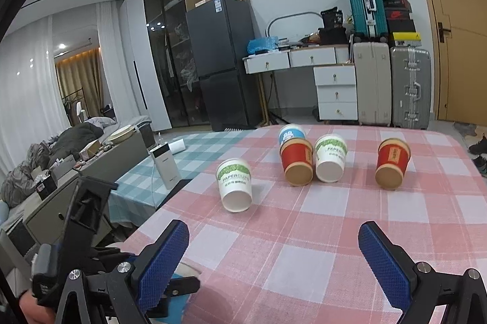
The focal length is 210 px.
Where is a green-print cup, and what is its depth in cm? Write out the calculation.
Position in the image: (233, 174)
Edge pixels: (232, 158), (235, 212)
Apparent size = √((235 − 232)² + (212 − 158)²) = 54 px
Actual size ≈ 10.2 cm
Depth = focal length × actual size / apparent size = 210 × 10.2 / 54 = 39.7 cm
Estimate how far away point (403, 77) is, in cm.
129.2
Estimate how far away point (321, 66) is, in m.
1.545
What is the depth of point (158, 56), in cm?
214.9
